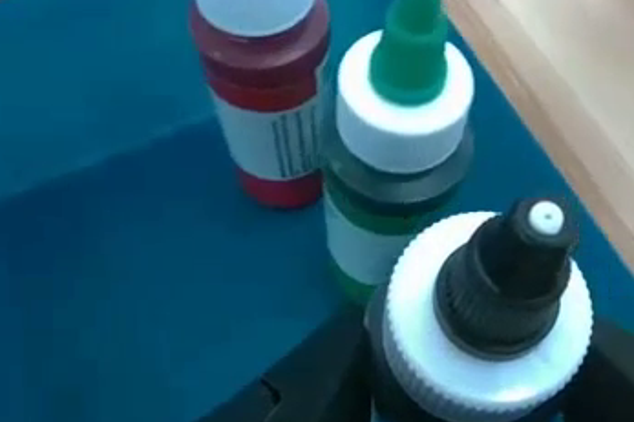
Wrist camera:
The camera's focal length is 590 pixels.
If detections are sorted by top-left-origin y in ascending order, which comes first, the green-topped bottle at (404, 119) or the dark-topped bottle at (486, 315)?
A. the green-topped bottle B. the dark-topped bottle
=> A
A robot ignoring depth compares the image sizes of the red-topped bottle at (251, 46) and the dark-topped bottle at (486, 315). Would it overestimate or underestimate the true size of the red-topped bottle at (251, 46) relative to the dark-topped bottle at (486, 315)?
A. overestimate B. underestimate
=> B
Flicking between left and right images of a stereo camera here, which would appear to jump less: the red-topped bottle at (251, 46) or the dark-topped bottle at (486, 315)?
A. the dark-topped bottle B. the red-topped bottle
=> B
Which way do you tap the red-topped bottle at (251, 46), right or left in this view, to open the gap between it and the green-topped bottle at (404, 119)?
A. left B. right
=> A
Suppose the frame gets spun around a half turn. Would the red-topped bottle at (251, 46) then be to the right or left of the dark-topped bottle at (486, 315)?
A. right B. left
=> A
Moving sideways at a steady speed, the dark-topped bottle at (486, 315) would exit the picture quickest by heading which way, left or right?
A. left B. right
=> B
